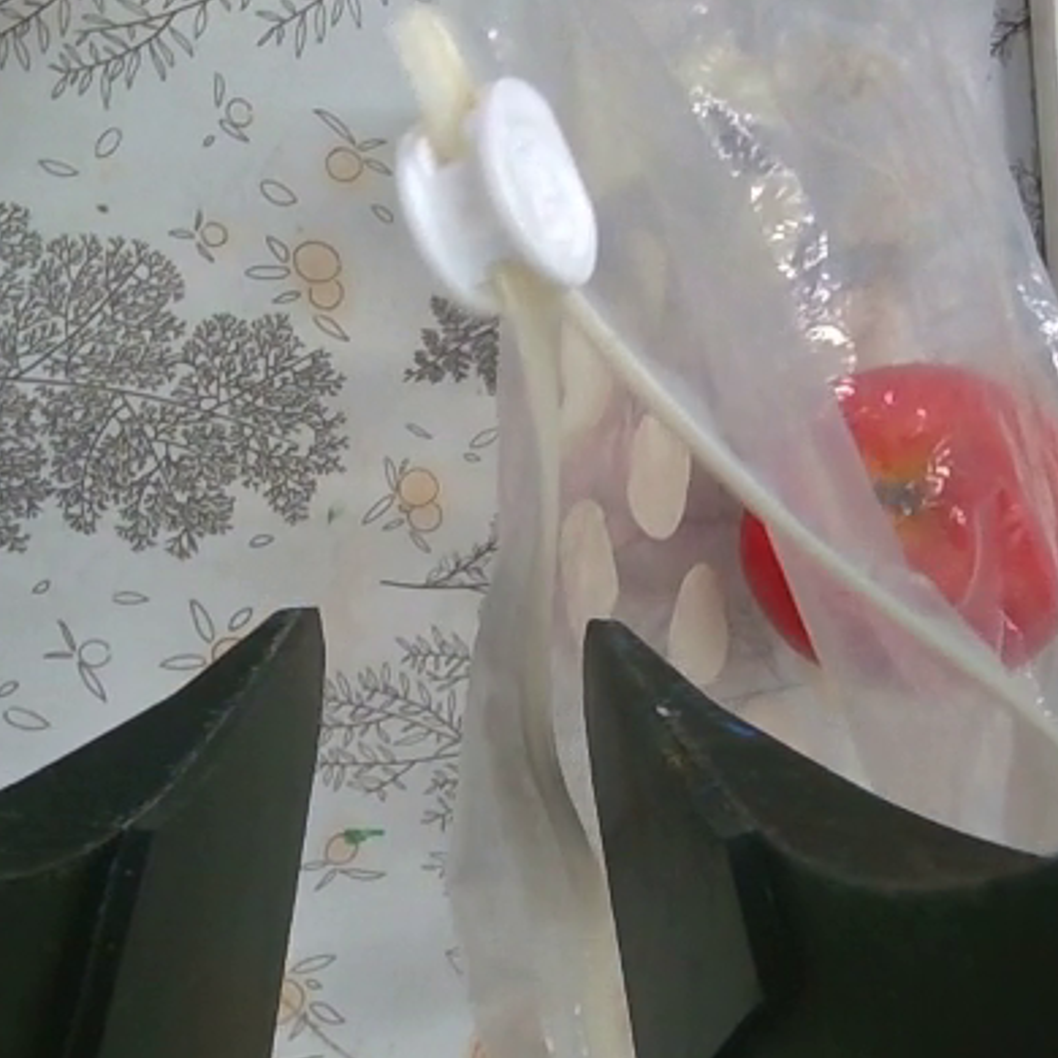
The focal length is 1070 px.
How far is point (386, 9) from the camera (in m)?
0.252
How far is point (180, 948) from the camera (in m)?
0.080
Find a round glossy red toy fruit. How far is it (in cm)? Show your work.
Pixel: (983, 484)
Opposite edges: (931, 363), (1054, 632)
Apparent size = sqrt((1054 - 931)**2 + (632 - 363)**2) = 296 px
Actual size ~ 7.2 cm
Distance = focal length * actual size / apparent size = 1070 * 7.2 / 296 = 26.0 cm
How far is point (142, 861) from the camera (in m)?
0.071
